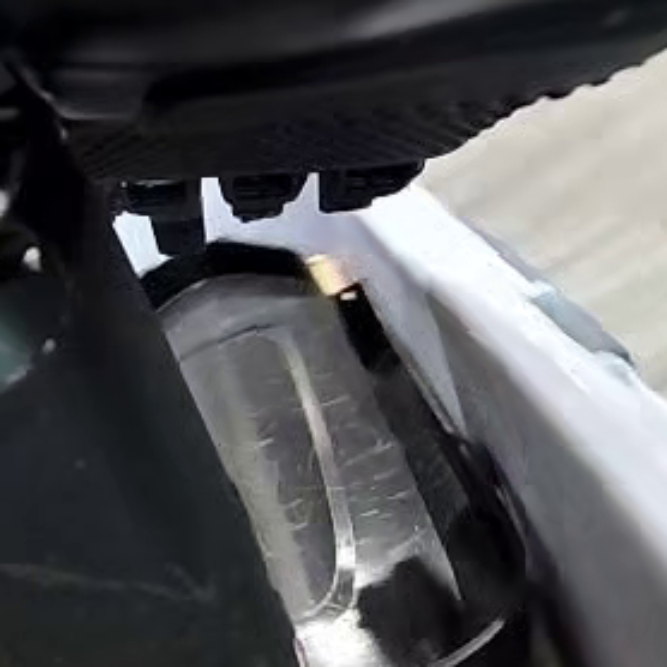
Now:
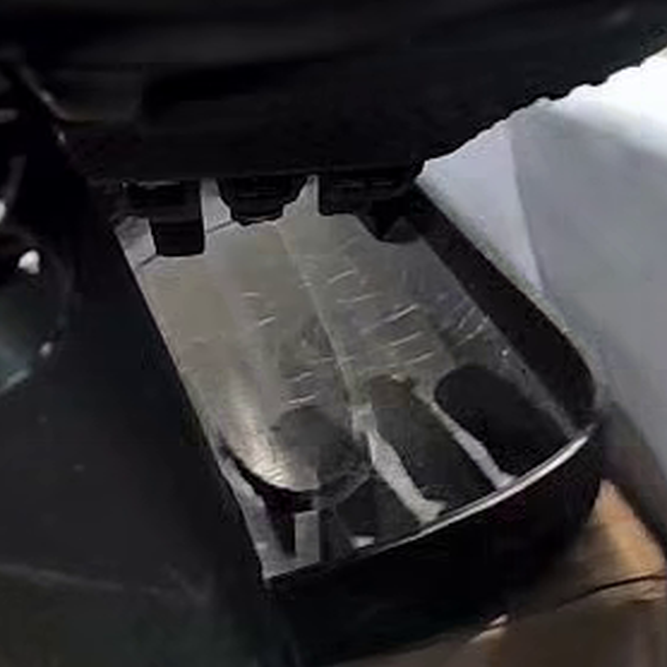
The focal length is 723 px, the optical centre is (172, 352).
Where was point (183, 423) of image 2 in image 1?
on the gripper
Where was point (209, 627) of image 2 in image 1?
on the gripper
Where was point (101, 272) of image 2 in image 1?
on the gripper
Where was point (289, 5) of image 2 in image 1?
on the gripper
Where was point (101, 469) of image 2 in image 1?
on the gripper
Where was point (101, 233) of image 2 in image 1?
on the gripper
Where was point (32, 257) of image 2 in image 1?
on the gripper
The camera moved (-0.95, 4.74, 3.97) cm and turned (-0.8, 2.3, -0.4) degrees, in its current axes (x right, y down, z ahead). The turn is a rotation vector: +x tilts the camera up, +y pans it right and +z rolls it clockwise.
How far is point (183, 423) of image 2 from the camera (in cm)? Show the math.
Match in image 1: it moves with the camera, so can't triangulate
Depth by eye ~ 6.7 cm
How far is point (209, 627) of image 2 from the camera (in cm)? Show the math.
Match in image 1: it moves with the camera, so can't triangulate
Depth by eye ~ 6.9 cm
